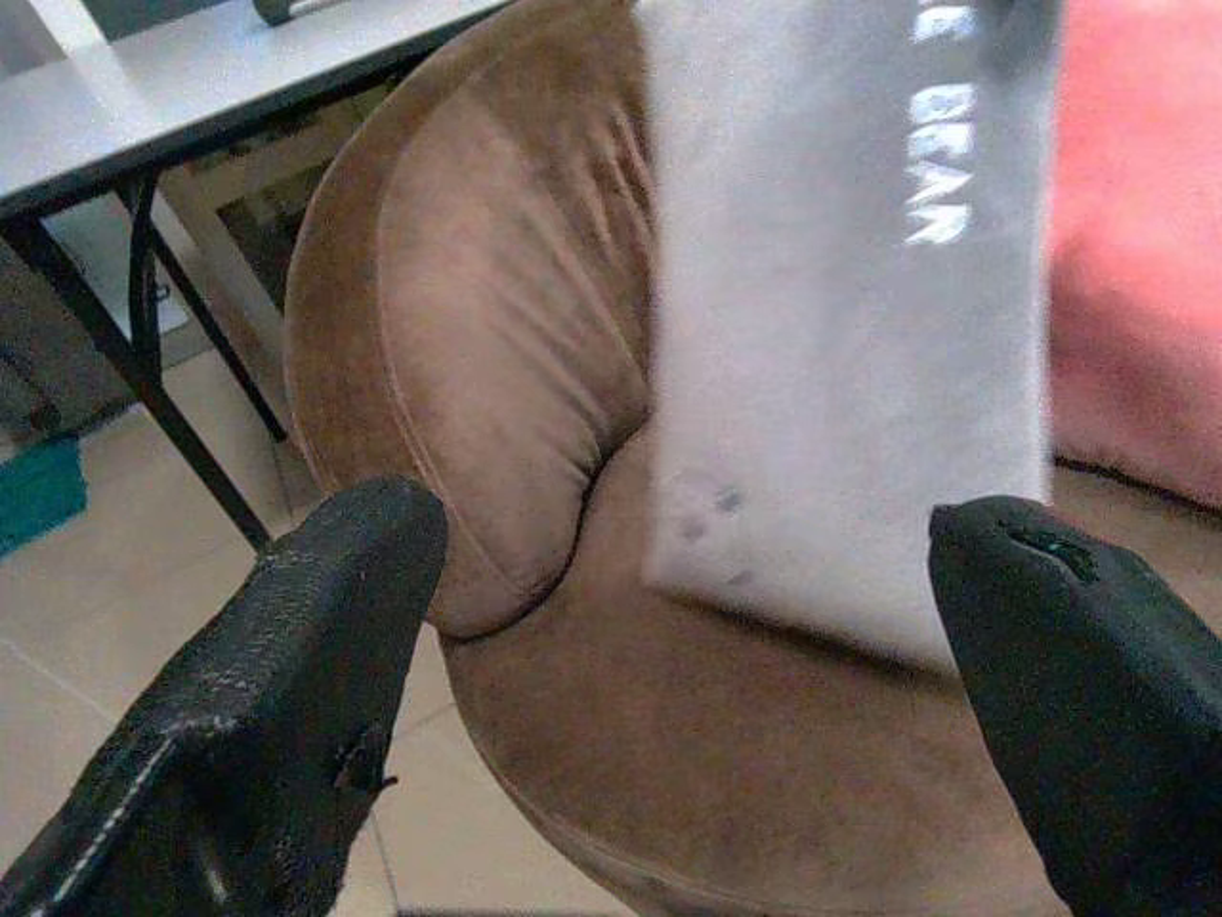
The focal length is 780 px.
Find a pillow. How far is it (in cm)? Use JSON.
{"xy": [858, 325], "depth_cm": 35.0}
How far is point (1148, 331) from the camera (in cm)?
49.1
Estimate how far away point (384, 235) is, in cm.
56.0
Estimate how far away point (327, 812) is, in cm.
7.0
